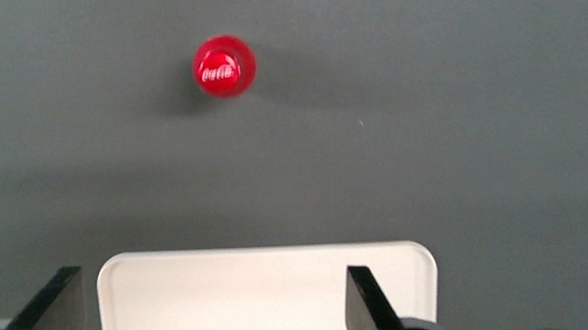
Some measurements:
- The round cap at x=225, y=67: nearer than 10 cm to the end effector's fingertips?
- no
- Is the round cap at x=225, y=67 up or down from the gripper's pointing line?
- up
